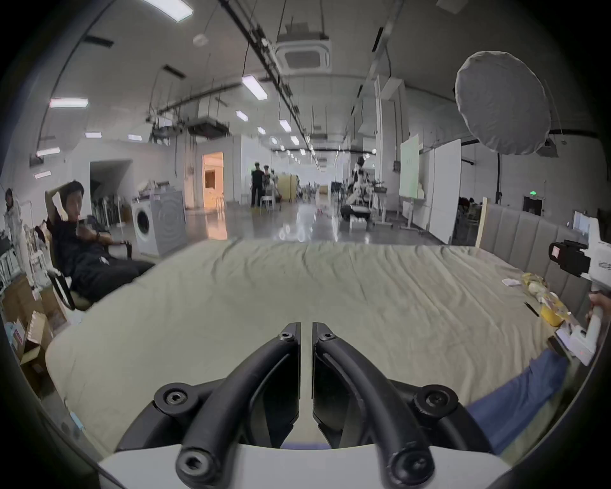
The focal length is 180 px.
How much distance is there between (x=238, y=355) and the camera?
29.9 cm

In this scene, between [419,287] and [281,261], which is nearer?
[419,287]

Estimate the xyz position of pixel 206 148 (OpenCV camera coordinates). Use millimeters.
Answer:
(-4164, -4045, 6178)

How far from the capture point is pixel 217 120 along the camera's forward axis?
547.4 centimetres

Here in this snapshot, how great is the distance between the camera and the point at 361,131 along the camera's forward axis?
20.618 feet

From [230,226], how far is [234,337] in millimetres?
3820

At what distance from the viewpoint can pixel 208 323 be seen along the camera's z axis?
1.220ft

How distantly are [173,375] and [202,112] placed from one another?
8.14 m

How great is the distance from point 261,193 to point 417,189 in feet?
15.25

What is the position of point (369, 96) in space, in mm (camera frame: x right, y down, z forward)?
(2384, -5570, 5017)

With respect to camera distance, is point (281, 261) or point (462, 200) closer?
point (281, 261)

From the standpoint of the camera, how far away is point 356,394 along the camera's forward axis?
5.1cm

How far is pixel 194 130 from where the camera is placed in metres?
5.00

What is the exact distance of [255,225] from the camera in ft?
12.75

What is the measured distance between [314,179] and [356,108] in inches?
140.51

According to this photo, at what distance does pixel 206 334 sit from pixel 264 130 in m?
8.44

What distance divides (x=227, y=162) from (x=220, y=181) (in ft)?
2.70

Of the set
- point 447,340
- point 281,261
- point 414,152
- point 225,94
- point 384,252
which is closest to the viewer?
point 447,340

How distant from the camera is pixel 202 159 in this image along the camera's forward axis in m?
6.28

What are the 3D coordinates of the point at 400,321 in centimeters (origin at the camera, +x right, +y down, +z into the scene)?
(24.0, 19.3, 39.1)

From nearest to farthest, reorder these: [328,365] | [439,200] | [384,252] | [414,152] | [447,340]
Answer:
[328,365] → [447,340] → [384,252] → [439,200] → [414,152]

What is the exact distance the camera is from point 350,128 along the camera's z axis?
6782 millimetres

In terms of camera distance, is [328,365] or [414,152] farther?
[414,152]
